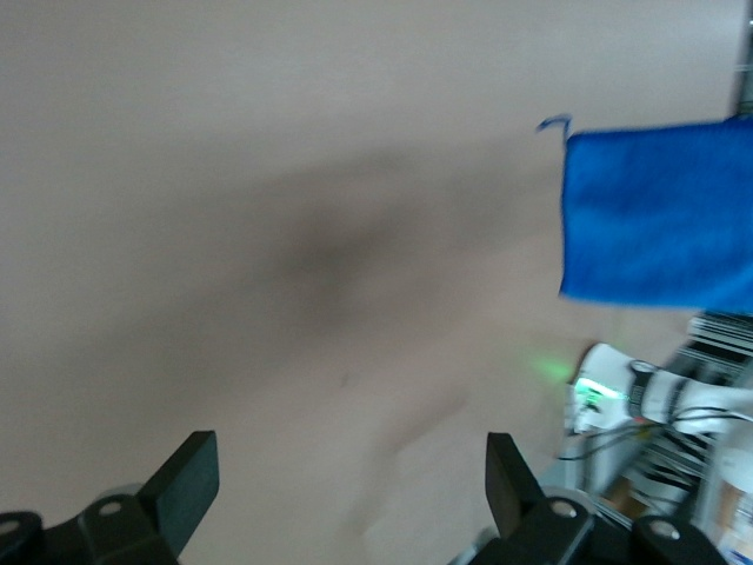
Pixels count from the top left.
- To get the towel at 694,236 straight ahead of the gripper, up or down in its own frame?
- up
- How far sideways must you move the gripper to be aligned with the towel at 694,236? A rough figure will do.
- 0.26 m to the right
